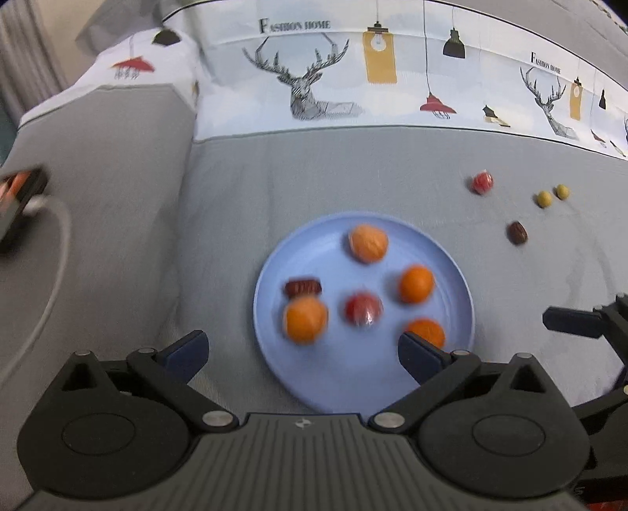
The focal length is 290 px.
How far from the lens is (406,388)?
21.5cm

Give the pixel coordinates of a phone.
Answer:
(16, 197)

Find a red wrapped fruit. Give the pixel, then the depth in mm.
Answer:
(363, 309), 237 mm

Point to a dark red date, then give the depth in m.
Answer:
[302,287], 0.252 m

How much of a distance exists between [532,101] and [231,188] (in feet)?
2.30

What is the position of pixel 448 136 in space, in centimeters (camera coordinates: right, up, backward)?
(23.3, 20.8, -40.9)

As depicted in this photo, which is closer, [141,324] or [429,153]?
[141,324]

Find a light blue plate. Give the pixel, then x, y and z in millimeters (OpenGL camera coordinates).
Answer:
(353, 381), at (38, -96, -221)

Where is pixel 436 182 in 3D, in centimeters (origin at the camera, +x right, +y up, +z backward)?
(17.2, 10.6, -35.1)

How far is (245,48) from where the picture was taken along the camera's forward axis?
0.40 m

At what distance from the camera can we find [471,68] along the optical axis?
1.412ft

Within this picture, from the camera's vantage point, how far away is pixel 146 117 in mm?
246

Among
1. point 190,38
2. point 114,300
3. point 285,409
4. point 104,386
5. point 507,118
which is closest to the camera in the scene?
point 104,386

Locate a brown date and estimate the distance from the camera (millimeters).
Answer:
(517, 233), 290 millimeters

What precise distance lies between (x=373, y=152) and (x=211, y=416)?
391 millimetres

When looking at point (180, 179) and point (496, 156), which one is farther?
point (496, 156)

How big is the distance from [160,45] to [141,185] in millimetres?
331

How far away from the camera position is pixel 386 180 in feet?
1.15

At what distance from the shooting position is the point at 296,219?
0.32 m

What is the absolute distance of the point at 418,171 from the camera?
14.21 inches

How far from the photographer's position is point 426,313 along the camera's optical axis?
0.25m

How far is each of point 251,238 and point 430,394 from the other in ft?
0.85
